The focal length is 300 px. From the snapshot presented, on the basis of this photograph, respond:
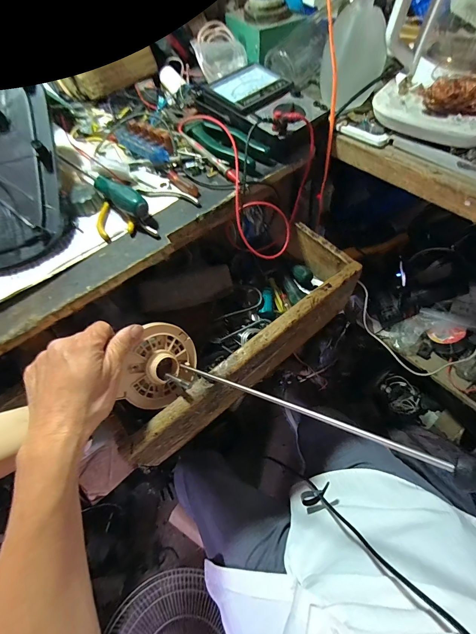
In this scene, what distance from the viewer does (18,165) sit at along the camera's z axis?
1.237 feet

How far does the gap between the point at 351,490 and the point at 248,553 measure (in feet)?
0.607

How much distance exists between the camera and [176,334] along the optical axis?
38.8cm

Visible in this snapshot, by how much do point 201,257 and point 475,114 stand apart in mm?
433

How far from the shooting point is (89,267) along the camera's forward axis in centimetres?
36.0

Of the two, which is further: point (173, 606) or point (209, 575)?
point (173, 606)

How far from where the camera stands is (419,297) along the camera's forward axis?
2.257 feet

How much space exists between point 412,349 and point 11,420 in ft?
2.390

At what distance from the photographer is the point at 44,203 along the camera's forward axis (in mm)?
374

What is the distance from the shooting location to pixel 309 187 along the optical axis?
20.25 inches

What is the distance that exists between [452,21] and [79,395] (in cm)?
73.3

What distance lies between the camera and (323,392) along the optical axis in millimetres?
1000

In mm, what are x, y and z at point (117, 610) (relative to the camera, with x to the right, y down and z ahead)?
(-312, 762, 785)

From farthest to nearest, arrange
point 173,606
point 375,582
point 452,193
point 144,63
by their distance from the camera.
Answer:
point 173,606
point 144,63
point 452,193
point 375,582

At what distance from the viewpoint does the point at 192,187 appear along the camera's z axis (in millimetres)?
410

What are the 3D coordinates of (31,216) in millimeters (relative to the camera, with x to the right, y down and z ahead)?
(-253, -123, 369)

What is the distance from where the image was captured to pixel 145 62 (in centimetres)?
53.5

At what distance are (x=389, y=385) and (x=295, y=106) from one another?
0.717m

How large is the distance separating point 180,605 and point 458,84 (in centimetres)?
119.0

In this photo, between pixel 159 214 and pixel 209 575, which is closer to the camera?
pixel 159 214

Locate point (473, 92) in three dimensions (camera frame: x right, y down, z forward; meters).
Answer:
(0.287, -0.273, 0.368)

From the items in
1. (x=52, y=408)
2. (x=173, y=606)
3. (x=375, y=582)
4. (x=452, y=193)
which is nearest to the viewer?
(x=52, y=408)

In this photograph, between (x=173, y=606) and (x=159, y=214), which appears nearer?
(x=159, y=214)
